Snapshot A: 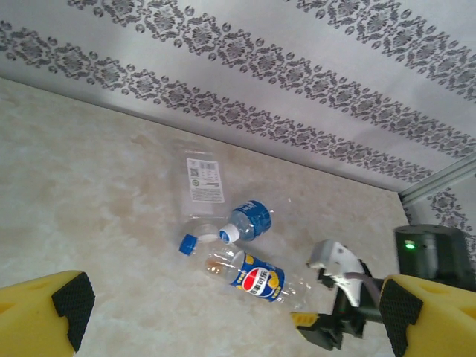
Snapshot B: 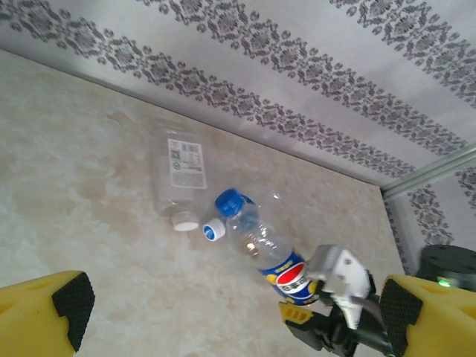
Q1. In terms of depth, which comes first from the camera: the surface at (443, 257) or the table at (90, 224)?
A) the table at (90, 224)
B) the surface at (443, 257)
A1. B

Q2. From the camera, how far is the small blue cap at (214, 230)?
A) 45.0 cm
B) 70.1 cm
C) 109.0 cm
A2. A

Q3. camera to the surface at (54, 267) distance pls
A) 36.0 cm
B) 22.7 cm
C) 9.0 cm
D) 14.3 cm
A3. A

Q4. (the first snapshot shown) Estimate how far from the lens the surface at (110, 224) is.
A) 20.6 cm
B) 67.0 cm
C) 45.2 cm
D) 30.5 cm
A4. C

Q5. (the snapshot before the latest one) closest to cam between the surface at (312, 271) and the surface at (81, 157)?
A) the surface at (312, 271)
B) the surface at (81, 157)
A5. B

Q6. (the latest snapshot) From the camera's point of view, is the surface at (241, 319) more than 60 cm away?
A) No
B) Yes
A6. A

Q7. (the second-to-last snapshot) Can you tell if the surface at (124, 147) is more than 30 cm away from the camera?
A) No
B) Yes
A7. B

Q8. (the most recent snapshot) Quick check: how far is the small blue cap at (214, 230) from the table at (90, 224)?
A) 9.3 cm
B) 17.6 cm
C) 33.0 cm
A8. B

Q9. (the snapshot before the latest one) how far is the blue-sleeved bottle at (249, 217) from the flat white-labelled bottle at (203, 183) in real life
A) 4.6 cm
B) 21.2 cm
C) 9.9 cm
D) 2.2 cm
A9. C

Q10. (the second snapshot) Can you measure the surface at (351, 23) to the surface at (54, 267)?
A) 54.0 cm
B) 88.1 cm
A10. A

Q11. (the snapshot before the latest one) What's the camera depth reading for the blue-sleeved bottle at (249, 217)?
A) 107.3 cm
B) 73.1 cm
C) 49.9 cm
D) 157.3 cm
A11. C

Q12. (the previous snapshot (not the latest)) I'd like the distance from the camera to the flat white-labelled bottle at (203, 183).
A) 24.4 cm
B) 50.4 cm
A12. B

